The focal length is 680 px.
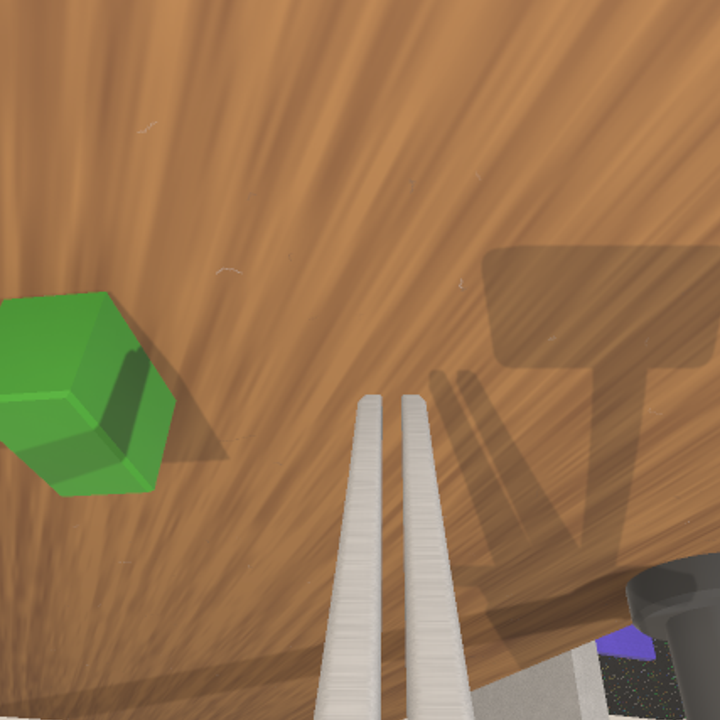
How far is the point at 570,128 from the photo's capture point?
0.14 meters

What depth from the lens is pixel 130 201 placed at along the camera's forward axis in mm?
166

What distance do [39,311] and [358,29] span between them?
119mm

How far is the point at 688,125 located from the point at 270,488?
0.21 metres

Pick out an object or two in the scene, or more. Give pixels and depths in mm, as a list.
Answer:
- block [71, 393]: 172 mm

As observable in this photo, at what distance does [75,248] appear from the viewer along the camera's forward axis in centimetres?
18.0

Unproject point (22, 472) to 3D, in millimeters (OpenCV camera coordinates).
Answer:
(-137, 46, 283)

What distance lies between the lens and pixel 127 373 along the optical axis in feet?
0.66

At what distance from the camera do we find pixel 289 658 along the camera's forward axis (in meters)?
0.51

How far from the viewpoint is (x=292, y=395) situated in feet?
0.76

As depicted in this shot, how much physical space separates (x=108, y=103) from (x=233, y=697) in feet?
1.96

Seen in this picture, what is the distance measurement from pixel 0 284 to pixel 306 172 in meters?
0.10

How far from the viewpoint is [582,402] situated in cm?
23.1

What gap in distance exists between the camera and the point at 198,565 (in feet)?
1.19

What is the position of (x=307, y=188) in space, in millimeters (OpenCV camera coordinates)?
(-12, -41, 161)
